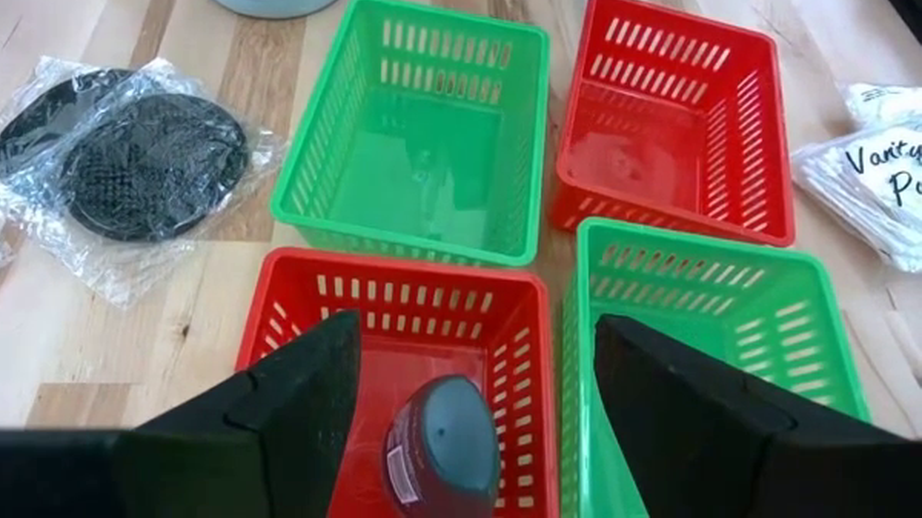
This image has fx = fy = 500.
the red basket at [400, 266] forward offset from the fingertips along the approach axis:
0.088m
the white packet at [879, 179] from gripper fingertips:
0.308m
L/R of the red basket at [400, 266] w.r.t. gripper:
Left
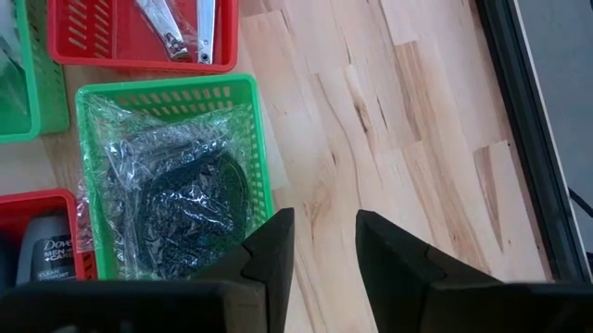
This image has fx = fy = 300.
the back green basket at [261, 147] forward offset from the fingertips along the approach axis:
0.100m
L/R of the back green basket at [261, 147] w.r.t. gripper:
Left
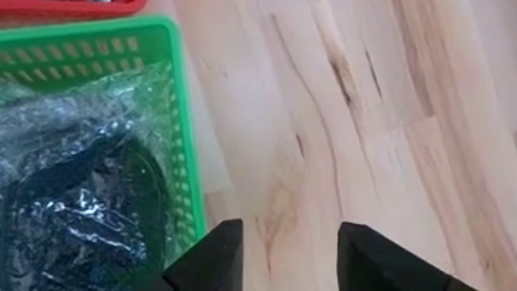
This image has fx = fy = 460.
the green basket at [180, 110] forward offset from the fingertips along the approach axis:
0.102m
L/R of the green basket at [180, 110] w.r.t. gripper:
Left
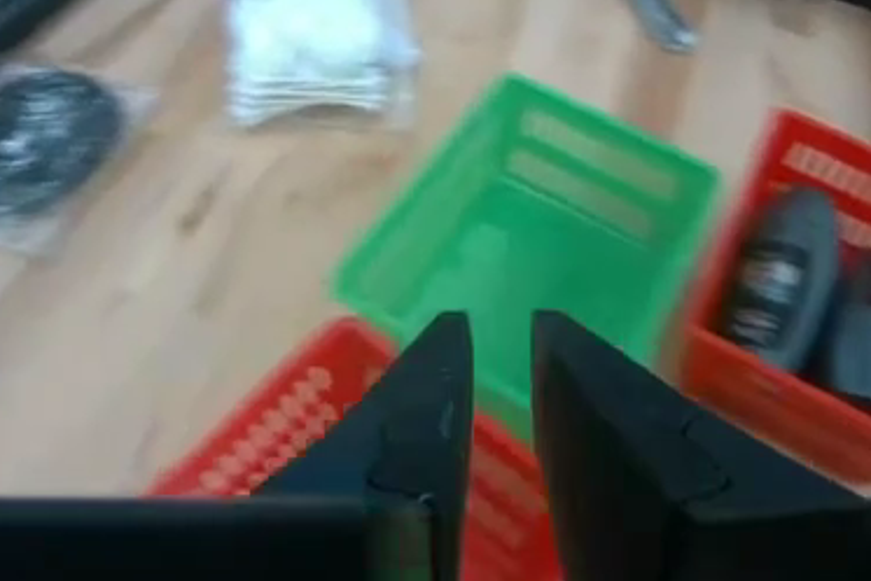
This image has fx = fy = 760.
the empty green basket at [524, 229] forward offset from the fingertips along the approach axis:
0.255m
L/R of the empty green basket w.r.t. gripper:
Right
